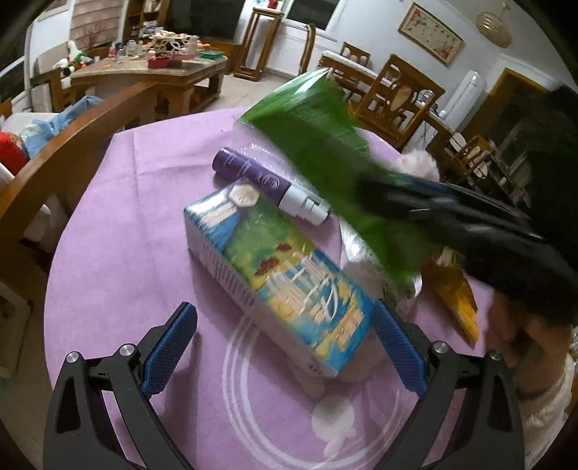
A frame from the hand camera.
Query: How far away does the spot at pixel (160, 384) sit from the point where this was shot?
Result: Around 6.5 cm.
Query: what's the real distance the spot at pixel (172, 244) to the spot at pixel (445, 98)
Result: It's about 414.3 cm.
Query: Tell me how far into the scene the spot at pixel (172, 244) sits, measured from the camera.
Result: The camera is 14.7 cm from the spot at pixel (172, 244).
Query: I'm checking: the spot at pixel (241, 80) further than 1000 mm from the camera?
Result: yes
